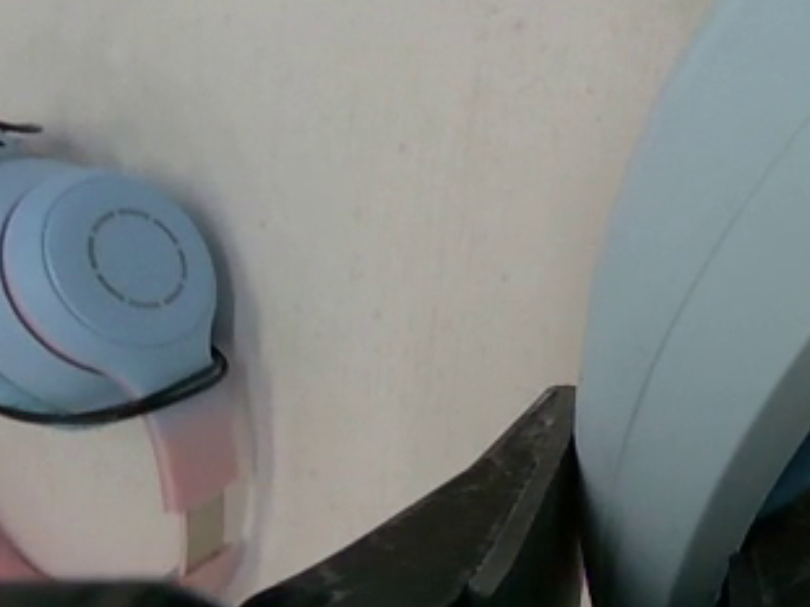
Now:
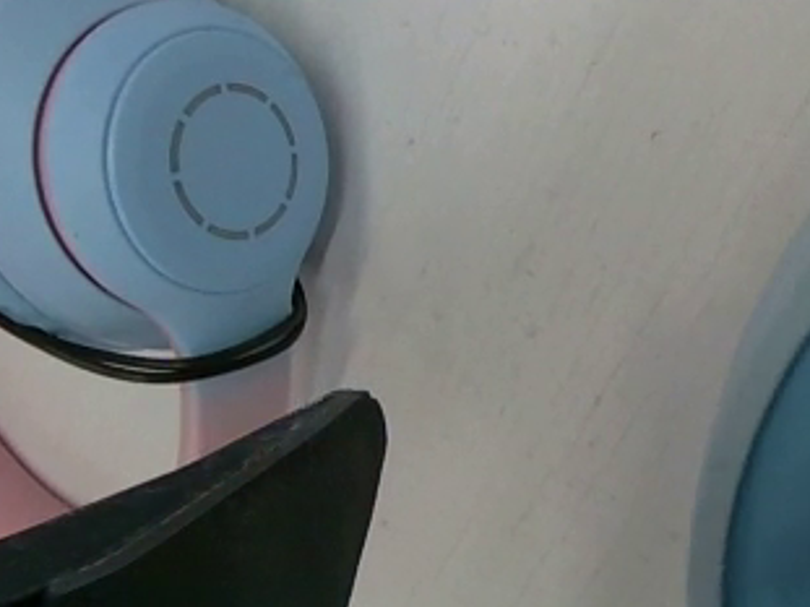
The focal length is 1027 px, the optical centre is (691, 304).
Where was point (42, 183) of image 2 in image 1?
[13, 298]
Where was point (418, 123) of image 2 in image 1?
[261, 210]
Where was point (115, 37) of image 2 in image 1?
[36, 198]
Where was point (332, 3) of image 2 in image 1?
[185, 158]
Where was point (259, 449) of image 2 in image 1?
on the gripper
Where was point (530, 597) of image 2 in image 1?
hidden
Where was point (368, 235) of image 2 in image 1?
[256, 301]
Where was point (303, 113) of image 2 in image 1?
[179, 223]
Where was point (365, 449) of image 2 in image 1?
on the gripper
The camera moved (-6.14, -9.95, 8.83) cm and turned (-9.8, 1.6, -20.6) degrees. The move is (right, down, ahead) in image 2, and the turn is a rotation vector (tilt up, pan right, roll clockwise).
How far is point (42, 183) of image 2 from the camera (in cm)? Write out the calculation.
Same point in image 1: (13, 298)
Lens distortion: too large to triangulate
Estimated depth ≈ 19.6 cm
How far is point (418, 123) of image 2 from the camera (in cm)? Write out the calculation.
Same point in image 1: (261, 210)
Lens distortion: small
Without the rotation = (261, 210) rotated by (9.8, -1.6, 20.6) degrees = (304, -132)
Shift in y = -132 - 123 = -255 px
Pixels from centre = -132 - 304 = -436 px
Depth = (focal length * move down - pixels from centre * move ahead) / shift = (1027 * (-9.95) - (-436) * 8.83) / (-255) = (-10218.65 - (-3849.88)) / (-255) = -6368.77 / (-255) = 25.0 cm
